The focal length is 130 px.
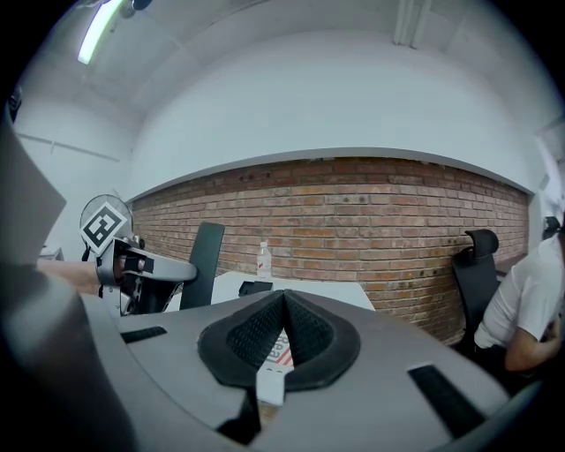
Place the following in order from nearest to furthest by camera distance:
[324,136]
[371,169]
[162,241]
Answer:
[324,136]
[371,169]
[162,241]

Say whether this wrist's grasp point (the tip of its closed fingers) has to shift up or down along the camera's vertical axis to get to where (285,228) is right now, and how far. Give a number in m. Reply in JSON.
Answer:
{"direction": "up", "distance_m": 0.036}

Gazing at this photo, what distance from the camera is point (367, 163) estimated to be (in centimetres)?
63.9

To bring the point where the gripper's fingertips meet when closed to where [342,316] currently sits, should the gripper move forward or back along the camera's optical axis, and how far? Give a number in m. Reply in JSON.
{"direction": "back", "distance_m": 0.041}

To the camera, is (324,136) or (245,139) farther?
(245,139)

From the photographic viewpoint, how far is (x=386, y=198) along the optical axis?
612 mm

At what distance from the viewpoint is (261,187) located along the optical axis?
0.813 metres

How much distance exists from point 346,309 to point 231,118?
109.6cm

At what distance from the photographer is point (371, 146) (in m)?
0.511

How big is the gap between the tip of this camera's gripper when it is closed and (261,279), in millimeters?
567

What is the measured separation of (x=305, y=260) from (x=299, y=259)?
0.118 ft

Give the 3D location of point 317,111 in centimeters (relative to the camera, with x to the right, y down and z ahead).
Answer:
(18.4, -61.3, 58.1)

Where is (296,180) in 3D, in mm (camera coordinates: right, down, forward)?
(75, -261, 753)

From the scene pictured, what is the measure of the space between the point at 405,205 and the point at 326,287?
2.046 ft

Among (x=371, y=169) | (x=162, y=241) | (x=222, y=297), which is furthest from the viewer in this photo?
(x=162, y=241)

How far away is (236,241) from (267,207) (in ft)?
1.010

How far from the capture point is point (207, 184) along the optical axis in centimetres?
95.1

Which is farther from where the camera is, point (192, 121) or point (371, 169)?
point (192, 121)

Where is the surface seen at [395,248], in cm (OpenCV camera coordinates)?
(60.2, 12.6, 59.2)

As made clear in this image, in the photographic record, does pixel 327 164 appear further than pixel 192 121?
No

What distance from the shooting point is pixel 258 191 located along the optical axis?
0.819m

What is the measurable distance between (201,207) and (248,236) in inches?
19.33

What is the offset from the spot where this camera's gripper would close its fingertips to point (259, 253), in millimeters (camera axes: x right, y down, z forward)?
(-106, 86, 527)

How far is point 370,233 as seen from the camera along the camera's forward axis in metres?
0.634

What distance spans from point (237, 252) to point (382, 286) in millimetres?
900

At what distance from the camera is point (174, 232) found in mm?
1070

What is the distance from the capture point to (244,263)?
2.739ft
